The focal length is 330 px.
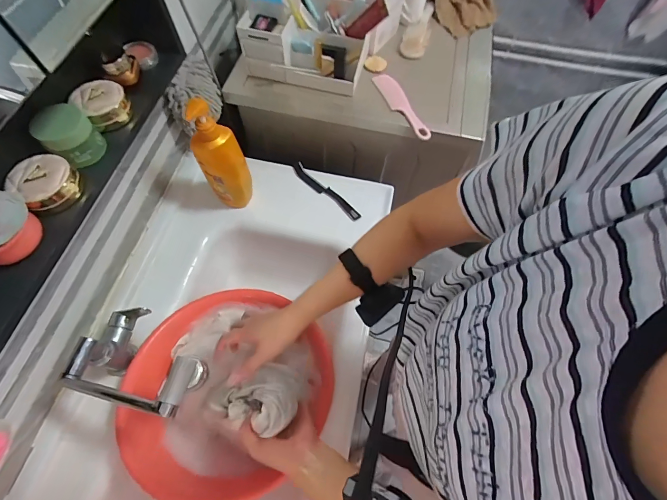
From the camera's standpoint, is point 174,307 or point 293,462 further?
point 174,307

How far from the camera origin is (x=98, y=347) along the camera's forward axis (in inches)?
20.38

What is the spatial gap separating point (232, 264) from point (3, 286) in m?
0.401

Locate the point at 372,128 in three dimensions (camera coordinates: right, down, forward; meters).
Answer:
(0.088, -0.273, 0.737)

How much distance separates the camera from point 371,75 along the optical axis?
757 millimetres

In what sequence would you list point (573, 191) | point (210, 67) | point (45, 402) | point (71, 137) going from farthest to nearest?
point (210, 67) → point (45, 402) → point (71, 137) → point (573, 191)

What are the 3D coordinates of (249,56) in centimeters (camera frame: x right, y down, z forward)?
(-18.0, -41.5, 70.6)

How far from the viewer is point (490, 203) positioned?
29.8cm

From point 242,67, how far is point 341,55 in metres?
0.222

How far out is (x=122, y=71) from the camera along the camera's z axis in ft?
1.582

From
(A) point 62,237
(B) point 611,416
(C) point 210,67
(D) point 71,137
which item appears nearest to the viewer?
(B) point 611,416

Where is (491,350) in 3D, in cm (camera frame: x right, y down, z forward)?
(12.5, 8.0, 25.9)

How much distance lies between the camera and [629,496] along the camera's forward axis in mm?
164

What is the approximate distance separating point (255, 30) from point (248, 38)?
0.028m

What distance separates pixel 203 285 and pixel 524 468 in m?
0.707

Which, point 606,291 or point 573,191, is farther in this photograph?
point 573,191

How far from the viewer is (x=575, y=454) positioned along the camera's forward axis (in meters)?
0.192

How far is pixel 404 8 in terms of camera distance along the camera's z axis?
77.3 centimetres

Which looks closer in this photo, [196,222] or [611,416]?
[611,416]

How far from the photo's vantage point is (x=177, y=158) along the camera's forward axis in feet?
2.514

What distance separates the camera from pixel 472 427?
26.0 centimetres

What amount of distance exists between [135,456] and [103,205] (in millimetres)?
428

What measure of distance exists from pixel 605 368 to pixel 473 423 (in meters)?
0.113
